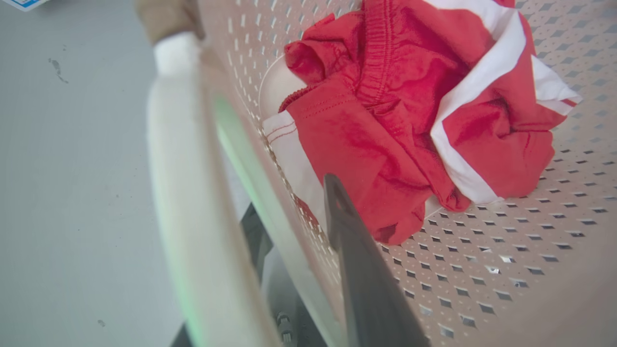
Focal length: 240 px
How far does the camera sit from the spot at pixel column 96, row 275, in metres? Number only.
0.378
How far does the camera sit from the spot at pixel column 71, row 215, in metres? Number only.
0.361
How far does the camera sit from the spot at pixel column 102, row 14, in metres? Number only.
0.337
